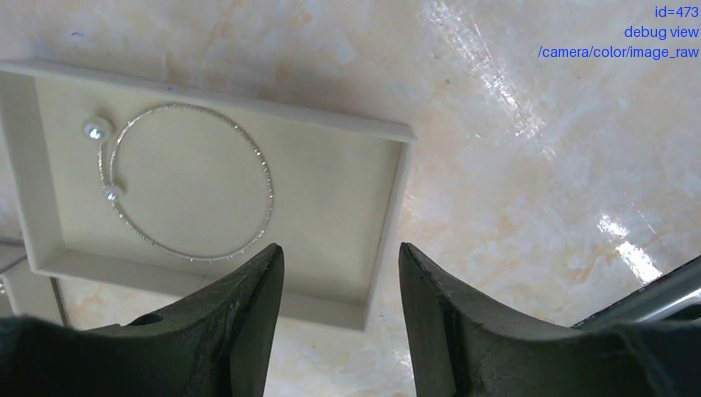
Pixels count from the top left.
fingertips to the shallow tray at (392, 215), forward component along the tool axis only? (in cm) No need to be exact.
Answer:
About 6 cm
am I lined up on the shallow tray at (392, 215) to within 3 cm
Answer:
Nope
